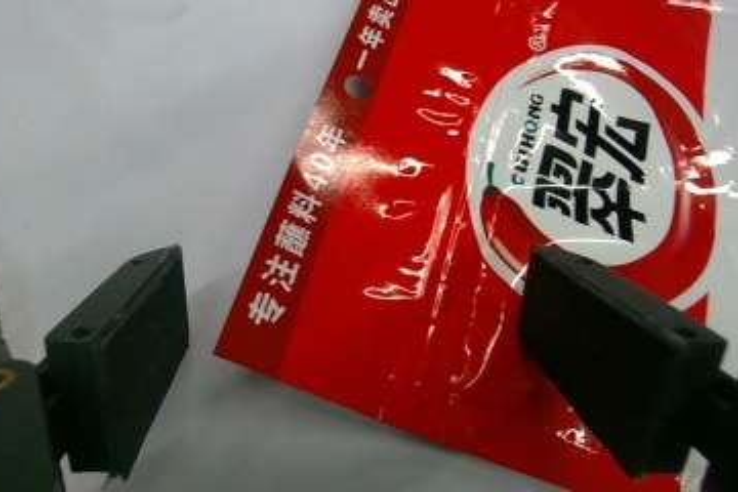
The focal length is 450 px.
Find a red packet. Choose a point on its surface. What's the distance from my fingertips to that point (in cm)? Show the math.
Where the fingertips would meet: at (343, 275), depth ≈ 11.4 cm
Red packet: at (499, 138), depth ≈ 12.2 cm
Ahead = object depth - fingertip depth = 12.2 - 11.4 = 0.8 cm
Right of the fingertips ≈ 4.4 cm
Down from the fingertips ≈ -3.7 cm
Distance = sqrt(ahead^2 + right^2 + down^2) = sqrt(0.8^2 + 4.4^2 + (-3.7)^2) = 5.8 cm
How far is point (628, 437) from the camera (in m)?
0.066
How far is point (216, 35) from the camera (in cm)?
14.3
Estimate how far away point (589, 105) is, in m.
0.125
